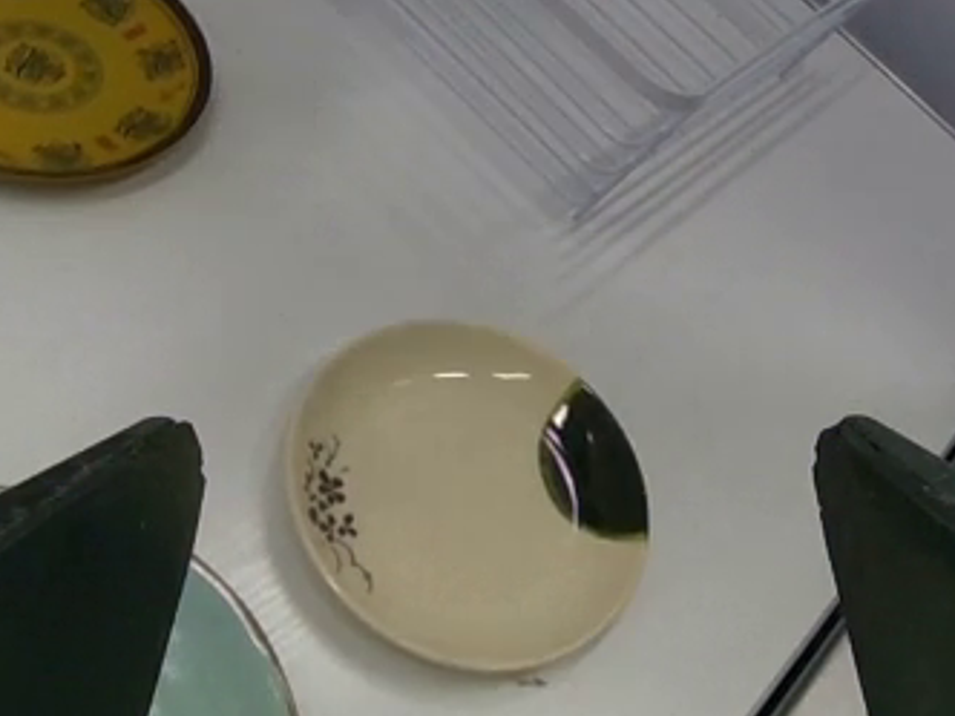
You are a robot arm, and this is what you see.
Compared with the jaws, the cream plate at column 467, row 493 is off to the left.
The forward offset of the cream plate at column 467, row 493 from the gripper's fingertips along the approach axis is 147 mm.
